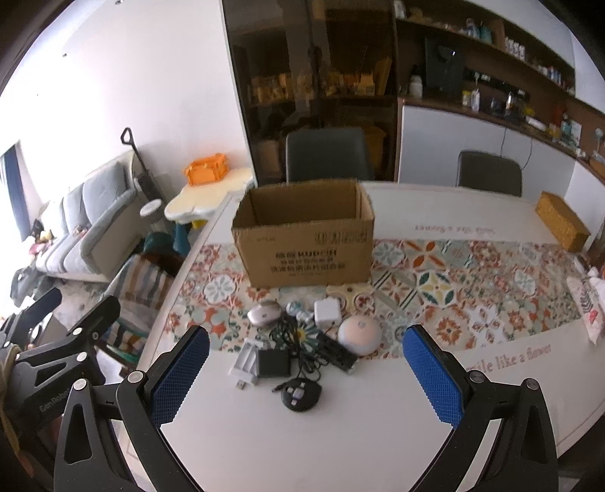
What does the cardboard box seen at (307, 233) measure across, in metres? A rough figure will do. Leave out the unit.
0.23
